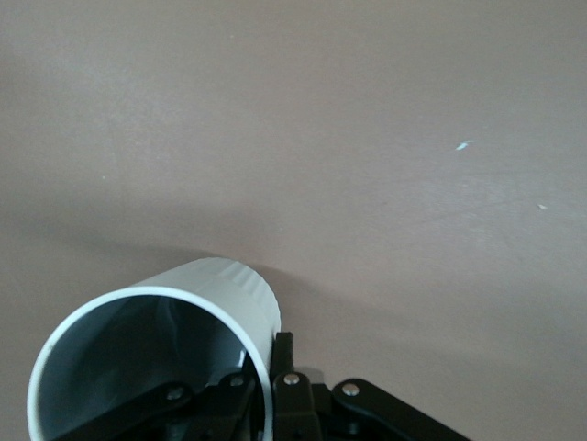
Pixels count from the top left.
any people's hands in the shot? No, there are no hands in view.
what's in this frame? A black gripper has hold of the rim of a hollow white cylinder, like a cup, over a plain grey-brown surface with a couple of small pale specks.
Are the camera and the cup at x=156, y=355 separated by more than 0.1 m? Yes.
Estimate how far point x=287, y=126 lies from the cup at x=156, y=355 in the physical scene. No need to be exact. 0.15 m.
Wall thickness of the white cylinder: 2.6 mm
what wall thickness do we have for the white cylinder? 2.6 mm
